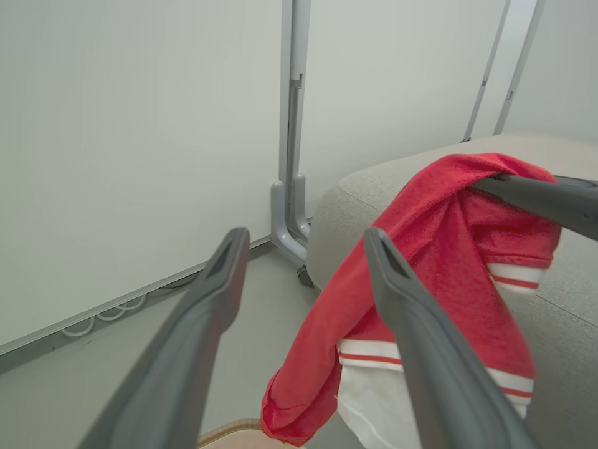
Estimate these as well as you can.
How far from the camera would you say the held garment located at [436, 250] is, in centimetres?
The range from the camera to the held garment located at [436, 250] is 18.8 centimetres.

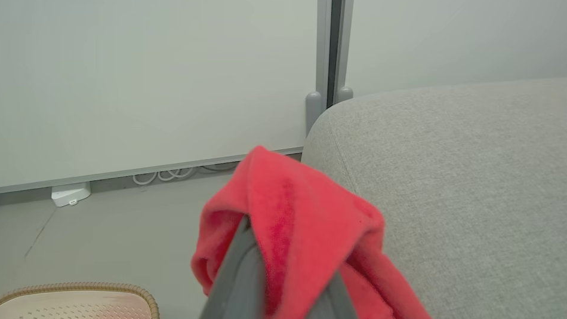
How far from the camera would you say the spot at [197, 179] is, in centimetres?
The range from the camera to the spot at [197, 179] is 86.3 centimetres.

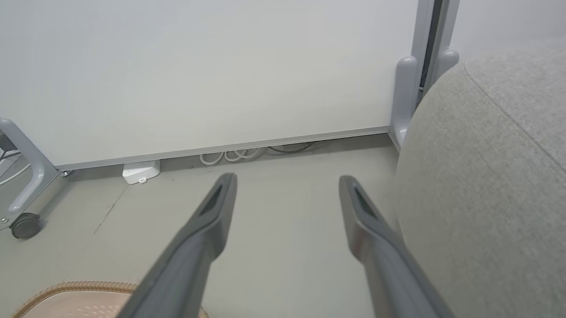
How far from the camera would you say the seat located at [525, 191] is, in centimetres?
The range from the camera to the seat located at [525, 191] is 15.1 centimetres.

